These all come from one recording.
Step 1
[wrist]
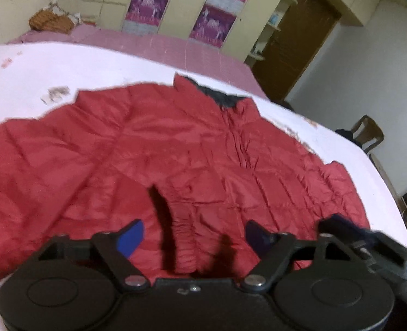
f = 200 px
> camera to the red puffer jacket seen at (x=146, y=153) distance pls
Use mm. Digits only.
200
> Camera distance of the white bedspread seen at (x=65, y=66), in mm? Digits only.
260
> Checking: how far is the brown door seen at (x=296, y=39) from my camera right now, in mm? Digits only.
2217
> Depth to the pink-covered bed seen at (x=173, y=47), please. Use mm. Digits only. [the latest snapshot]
1322
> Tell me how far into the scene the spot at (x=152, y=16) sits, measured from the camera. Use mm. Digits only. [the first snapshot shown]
1648
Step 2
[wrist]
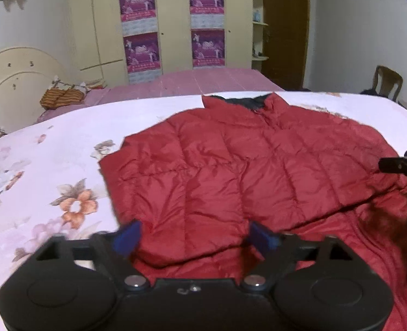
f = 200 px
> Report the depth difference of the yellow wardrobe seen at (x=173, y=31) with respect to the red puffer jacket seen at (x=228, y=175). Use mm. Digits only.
1613
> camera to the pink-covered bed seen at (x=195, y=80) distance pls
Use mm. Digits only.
1493
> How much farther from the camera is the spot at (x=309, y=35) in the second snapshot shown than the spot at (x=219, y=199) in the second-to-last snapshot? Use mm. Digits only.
2091
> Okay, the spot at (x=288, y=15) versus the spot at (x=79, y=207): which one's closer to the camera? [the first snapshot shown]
spot at (x=79, y=207)
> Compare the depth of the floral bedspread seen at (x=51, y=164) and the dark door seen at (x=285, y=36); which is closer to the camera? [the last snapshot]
floral bedspread
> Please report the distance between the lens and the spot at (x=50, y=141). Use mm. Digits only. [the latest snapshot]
324
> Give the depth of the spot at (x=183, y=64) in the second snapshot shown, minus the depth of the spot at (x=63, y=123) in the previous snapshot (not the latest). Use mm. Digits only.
1899
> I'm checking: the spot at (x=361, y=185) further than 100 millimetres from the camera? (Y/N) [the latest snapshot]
Y.
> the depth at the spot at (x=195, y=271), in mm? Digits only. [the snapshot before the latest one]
141
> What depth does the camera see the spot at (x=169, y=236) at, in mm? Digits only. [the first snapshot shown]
153
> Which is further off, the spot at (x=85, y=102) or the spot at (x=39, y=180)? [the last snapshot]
spot at (x=85, y=102)
